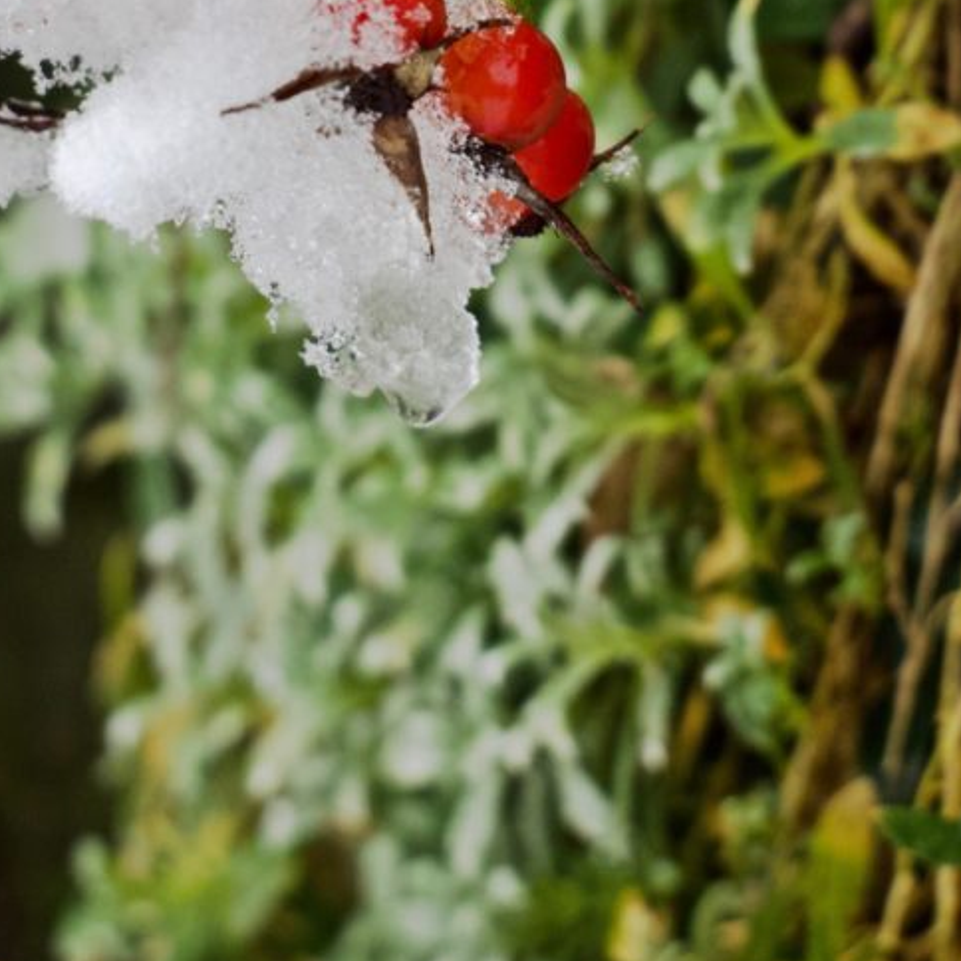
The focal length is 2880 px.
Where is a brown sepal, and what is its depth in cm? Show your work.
Pixel: (404, 165)
Edge pixels: (386, 116), (433, 253)
Apparent span = sqrt((433 - 386)^2 + (253 - 116)^2) = 145 px
Physical span: about 1.1 cm
Distance from the camera = focal length * physical span / apparent span = 2880 * 1.1 / 145 = 21.8 cm
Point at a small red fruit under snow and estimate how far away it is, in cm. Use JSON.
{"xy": [505, 82], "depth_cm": 21.2}
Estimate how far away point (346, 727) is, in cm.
40.5
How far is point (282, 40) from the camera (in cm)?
21.2
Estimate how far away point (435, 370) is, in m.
0.22
